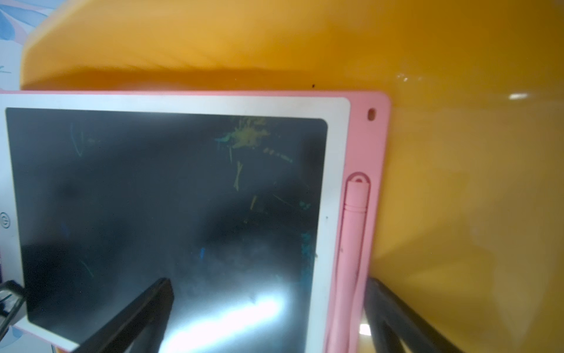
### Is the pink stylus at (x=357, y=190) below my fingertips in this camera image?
no

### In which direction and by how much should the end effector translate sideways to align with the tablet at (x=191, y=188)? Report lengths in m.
0.041 m to the left

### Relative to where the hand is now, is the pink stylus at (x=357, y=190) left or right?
right

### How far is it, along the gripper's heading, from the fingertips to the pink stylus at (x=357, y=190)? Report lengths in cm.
0.6 cm

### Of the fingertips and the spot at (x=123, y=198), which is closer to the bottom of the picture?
the fingertips

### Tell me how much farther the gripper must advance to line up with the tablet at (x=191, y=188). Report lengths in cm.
2.3 cm

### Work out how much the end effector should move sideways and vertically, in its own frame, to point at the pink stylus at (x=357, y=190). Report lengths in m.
0.034 m to the right, 0.048 m up

